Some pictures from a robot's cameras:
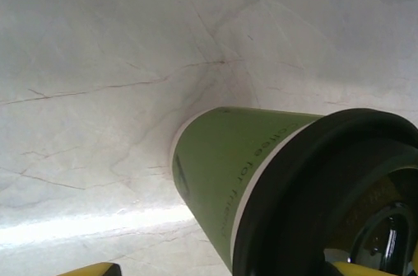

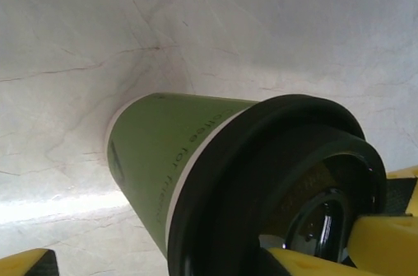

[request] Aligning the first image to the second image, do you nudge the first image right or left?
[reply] left
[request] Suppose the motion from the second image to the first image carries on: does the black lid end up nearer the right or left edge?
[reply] right
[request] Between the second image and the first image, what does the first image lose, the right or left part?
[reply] right
